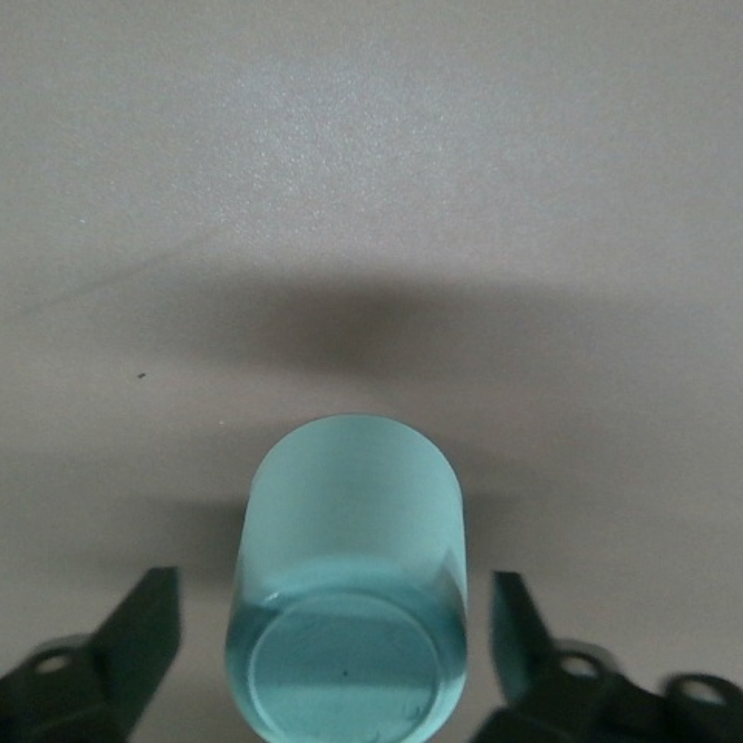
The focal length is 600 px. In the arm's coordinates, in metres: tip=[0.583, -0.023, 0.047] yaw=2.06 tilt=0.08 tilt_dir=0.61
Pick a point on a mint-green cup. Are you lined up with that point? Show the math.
Mint-green cup: pixel (350, 581)
Where the gripper would land: (340, 591)
Gap right in the picture ≈ 0.005 m
Gap up in the picture ≈ 0.021 m
Picture right, in the arm's axes = (cos(yaw), sin(yaw)) = (cos(2.06), sin(2.06)) = (-0.470, 0.883)
Picture up, in the arm's axes = (-sin(yaw), cos(yaw)) = (-0.883, -0.470)
Move = gap right × picture right + gap up × picture up = 0.005 × (-0.470, 0.883) + 0.021 × (-0.883, -0.470) = (-0.021, -0.005) m
Target = tip + move = (0.583, -0.023) + (-0.021, -0.005) = (0.562, -0.028) m
Distance to move = √((-0.021)² + (-0.005)²) = 0.022 m
Lined up (within 0.02 m)? 0.022 ≥ 0.02, so no
